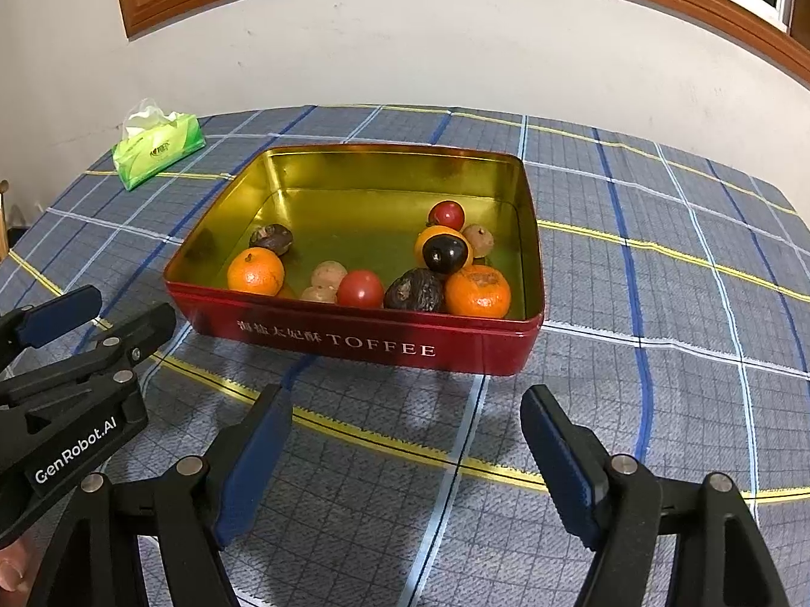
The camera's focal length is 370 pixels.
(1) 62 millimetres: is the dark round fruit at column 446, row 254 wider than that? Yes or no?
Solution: no
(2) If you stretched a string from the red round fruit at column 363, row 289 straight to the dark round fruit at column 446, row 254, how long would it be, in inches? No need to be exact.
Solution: roughly 2 inches
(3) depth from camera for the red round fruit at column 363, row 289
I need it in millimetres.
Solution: roughly 222 millimetres
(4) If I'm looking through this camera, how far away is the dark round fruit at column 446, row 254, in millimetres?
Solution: roughly 216 millimetres
